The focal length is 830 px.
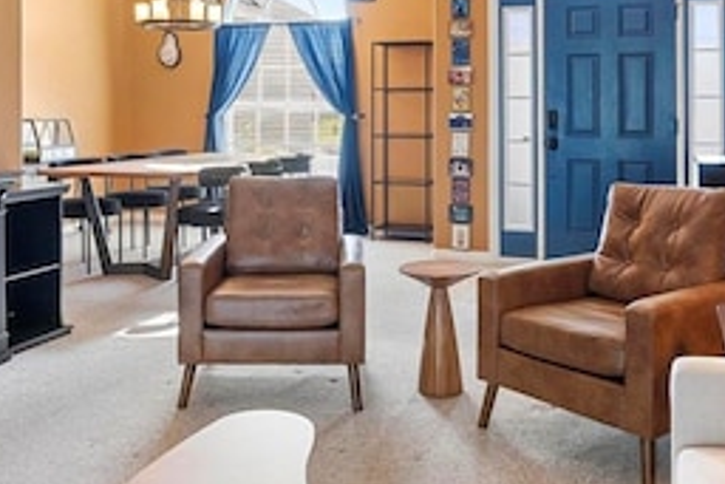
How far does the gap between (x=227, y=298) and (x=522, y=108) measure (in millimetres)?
3746

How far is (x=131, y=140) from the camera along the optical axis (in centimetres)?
884

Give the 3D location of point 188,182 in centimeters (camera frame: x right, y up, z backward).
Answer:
(-120, 44, -571)

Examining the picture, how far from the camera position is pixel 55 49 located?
751 cm

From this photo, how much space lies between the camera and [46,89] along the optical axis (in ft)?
24.4

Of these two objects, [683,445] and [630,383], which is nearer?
[683,445]

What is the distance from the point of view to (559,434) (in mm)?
3071

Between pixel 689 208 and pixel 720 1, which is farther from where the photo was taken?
pixel 720 1

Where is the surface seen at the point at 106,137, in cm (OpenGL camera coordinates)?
(-265, 112, -851)

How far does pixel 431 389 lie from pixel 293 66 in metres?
5.43

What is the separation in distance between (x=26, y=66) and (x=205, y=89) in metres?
1.92

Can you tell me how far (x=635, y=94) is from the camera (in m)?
5.96

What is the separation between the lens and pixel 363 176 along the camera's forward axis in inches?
313

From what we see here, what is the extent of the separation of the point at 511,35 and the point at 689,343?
4056mm

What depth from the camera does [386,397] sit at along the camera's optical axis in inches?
135

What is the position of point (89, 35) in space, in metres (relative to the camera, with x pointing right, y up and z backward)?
(-2.73, 2.09, -8.05)

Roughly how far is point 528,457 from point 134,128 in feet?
22.7

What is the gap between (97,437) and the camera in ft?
10.1

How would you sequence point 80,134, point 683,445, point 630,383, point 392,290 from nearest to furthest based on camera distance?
point 683,445
point 630,383
point 392,290
point 80,134

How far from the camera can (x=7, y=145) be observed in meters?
4.38

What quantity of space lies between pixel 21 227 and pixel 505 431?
8.47 feet

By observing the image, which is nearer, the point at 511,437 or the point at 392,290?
the point at 511,437

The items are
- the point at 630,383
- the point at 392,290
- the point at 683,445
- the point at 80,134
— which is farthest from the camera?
the point at 80,134
